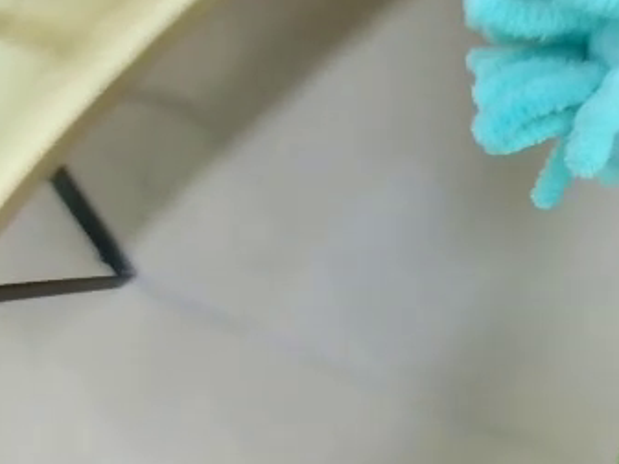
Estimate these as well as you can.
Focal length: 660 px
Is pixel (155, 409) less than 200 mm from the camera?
nope
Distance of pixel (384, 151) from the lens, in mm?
Close to 350 mm.
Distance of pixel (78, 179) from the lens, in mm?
Approximately 342 mm.
